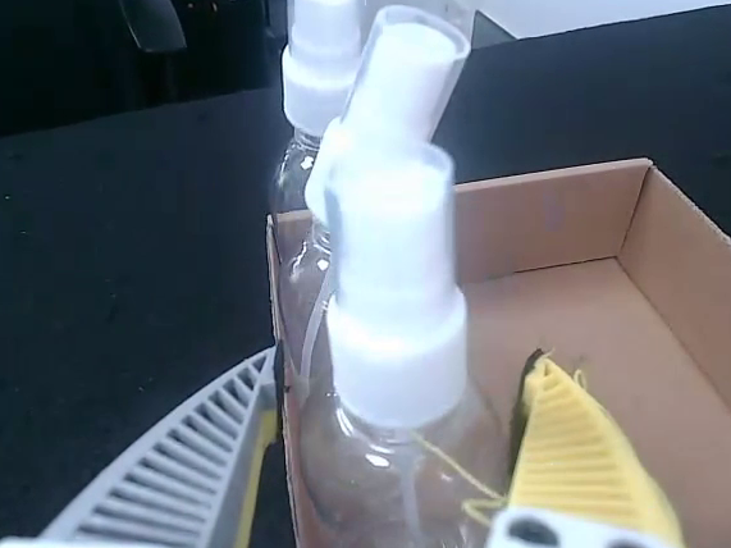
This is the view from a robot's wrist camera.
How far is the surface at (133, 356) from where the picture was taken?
roughly 9.7 inches

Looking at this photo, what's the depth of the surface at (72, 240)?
roughly 12.1 inches

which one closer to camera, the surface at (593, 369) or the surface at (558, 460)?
the surface at (558, 460)

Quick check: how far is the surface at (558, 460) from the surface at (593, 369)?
roughly 6.1 inches

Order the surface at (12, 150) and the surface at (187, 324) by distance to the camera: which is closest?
the surface at (187, 324)

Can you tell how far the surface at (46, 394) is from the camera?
roughly 9.1 inches

